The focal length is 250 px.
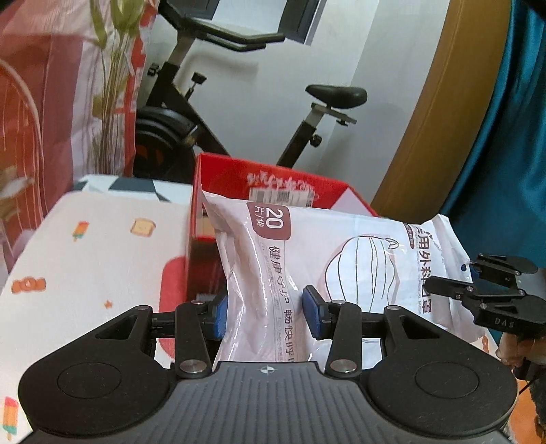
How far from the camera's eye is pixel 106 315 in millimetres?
256

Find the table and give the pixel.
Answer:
(96, 259)

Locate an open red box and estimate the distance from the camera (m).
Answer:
(273, 184), 0.467 m

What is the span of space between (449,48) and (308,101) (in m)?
0.76

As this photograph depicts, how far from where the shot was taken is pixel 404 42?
0.71 m

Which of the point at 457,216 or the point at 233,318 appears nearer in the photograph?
the point at 233,318

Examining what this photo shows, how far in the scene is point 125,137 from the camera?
26.41 inches

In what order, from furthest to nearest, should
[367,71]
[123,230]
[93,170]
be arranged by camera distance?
[367,71] → [93,170] → [123,230]

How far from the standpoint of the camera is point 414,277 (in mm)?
205

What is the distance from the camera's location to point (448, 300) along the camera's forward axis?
0.665 ft

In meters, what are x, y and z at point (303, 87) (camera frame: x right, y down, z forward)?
(0.169, -0.694, 1.103)

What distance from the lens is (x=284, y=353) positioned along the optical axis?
0.13 metres

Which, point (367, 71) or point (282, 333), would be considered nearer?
point (282, 333)

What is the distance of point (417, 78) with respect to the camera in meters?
0.67

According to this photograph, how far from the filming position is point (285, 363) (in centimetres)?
6.1

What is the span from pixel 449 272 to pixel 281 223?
190 millimetres

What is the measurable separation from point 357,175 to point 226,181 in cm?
75.1

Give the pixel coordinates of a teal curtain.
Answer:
[505, 143]

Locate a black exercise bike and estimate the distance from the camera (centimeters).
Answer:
[190, 116], 85.7 centimeters

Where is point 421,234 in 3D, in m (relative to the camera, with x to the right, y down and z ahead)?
(0.157, 0.005, 0.228)

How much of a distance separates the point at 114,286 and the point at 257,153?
3.554ft
